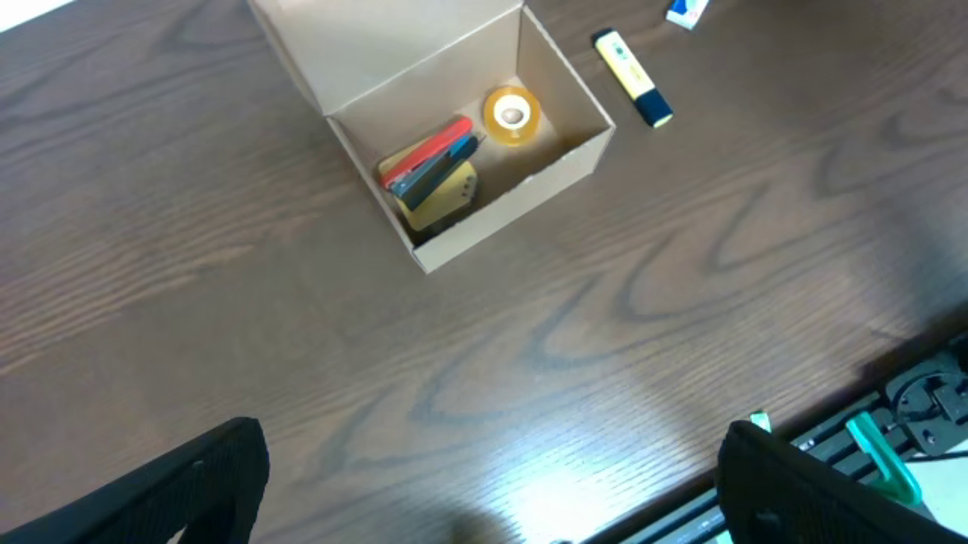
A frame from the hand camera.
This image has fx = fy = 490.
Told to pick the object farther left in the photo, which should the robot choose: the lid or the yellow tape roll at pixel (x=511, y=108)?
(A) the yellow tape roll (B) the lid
B
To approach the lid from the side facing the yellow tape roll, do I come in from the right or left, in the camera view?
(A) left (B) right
B
